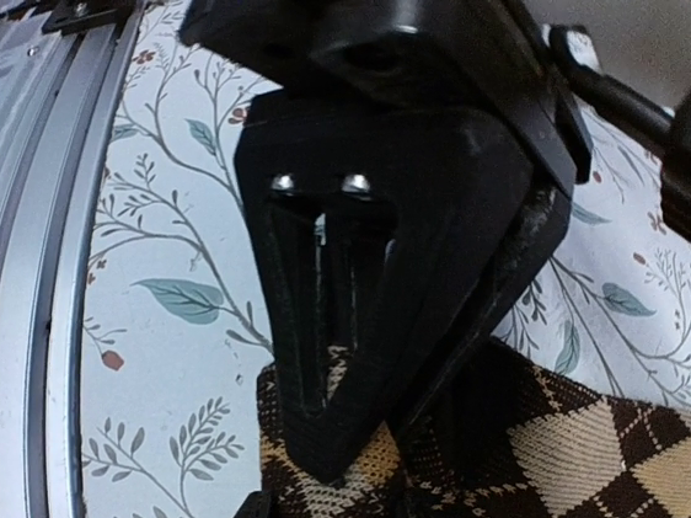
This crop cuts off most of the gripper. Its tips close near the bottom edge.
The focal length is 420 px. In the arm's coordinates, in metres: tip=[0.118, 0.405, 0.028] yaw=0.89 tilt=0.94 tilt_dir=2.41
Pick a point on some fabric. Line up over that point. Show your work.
Fabric: at (589, 492)
Where the gripper would land: (333, 506)
Offset right in the picture ≈ 0.075 m
Offset up in the picture ≈ -0.005 m, ignoring height (the point only appears above the landing spot because of the viewpoint)
Picture right, in the arm's axes = (cos(yaw), sin(yaw)) = (cos(0.89), sin(0.89)) = (0.629, 0.777)
Picture up, in the arm's axes = (-sin(yaw), cos(yaw)) = (-0.777, 0.629)
Move = offset right × picture right + offset up × picture up = 0.075 × (0.629, 0.777) + (-0.005) × (-0.777, 0.629) = (0.051, 0.055) m
New position = tip + move = (0.118, 0.405) + (0.051, 0.055) = (0.169, 0.460) m
Distance to move = √(0.051² + 0.055²) = 0.075 m
Lined up already (within 0.02 m)? 0.075 ≥ 0.02, so no
